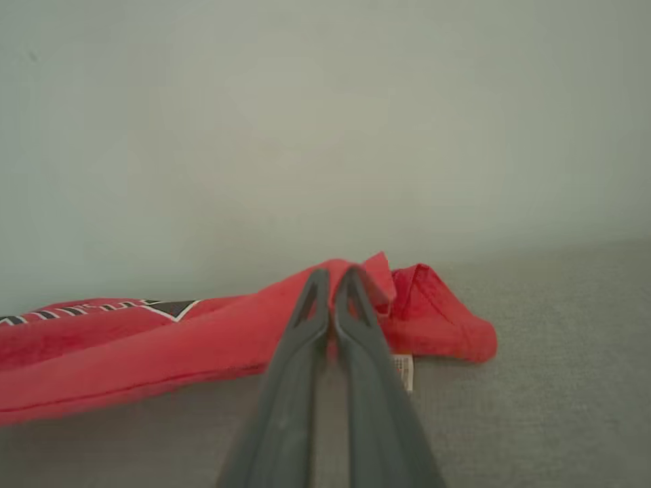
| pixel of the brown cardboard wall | no brown cardboard wall visible |
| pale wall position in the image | [344, 123] |
